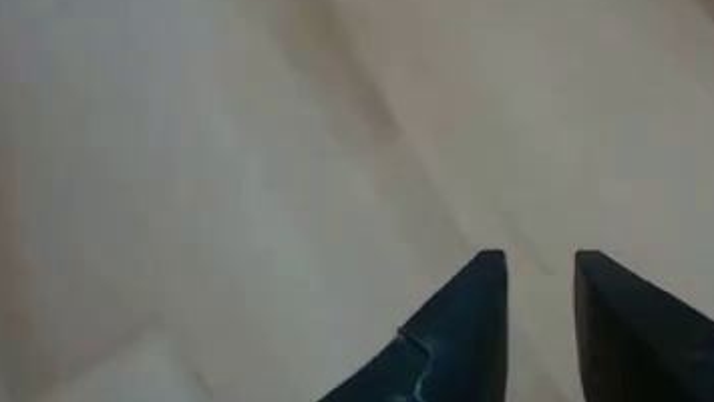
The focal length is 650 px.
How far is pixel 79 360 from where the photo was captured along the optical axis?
21.4 cm

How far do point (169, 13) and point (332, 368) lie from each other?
0.147 metres

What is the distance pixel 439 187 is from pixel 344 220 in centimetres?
3.1

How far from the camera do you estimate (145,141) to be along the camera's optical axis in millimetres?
237

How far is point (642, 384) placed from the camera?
69mm

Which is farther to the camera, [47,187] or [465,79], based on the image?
[47,187]

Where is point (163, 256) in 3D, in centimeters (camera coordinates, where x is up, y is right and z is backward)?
(-1.7, -5.9, -21.9)

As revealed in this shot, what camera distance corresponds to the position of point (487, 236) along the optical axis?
7.67 inches

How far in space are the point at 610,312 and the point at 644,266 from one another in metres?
0.114

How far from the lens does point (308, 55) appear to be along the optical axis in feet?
0.767

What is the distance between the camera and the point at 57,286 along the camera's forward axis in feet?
0.737

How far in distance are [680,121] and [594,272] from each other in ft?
0.419

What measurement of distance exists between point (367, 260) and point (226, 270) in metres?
0.044

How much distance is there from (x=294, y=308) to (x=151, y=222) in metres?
0.058

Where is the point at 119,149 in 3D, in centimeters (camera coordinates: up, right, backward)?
(1.8, -7.8, -23.8)

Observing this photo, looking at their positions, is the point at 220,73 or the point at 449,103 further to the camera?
the point at 220,73

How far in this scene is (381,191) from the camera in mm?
208

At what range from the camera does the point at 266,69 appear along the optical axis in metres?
0.236

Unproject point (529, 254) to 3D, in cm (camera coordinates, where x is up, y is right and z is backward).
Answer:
(-1.6, 5.1, -18.9)

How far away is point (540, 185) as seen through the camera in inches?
7.72

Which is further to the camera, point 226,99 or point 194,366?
point 226,99
